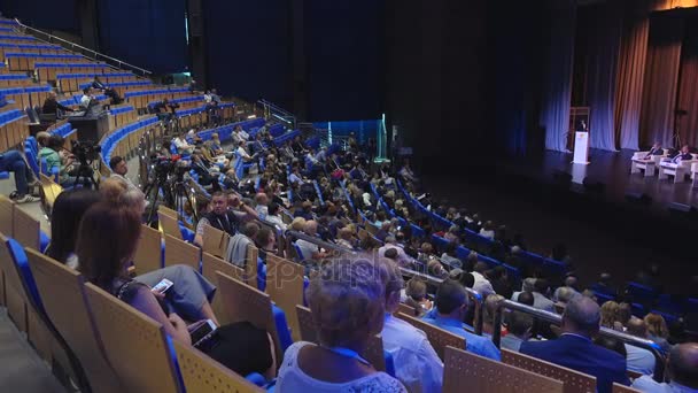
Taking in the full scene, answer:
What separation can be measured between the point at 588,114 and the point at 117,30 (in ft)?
46.2

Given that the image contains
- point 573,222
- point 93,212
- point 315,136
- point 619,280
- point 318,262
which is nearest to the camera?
point 93,212

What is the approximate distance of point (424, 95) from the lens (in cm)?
1636

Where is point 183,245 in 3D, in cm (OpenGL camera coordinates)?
(-89, -26, -307)

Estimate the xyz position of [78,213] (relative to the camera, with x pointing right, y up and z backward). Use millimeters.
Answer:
(-1005, -62, -2137)

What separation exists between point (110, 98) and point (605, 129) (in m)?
12.1

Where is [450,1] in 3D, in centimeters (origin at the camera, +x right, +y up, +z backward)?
(271, 518, -1530)

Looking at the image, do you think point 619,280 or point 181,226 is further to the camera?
point 619,280

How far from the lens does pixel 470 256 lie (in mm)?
5922

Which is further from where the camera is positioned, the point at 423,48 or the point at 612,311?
the point at 423,48

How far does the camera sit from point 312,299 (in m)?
1.42

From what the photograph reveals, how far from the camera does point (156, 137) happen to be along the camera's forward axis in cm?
948

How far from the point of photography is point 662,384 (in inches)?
100

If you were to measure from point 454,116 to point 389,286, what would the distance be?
14595mm

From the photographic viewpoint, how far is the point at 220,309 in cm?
249

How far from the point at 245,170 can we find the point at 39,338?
822 cm

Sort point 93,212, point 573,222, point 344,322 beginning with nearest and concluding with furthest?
point 344,322 < point 93,212 < point 573,222

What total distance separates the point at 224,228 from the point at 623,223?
24.8 feet

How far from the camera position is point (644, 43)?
14.3m

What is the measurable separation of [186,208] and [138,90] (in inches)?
392

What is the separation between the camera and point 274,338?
6.72 feet

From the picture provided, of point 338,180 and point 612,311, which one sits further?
point 338,180

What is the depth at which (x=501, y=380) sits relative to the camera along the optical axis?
5.95 feet
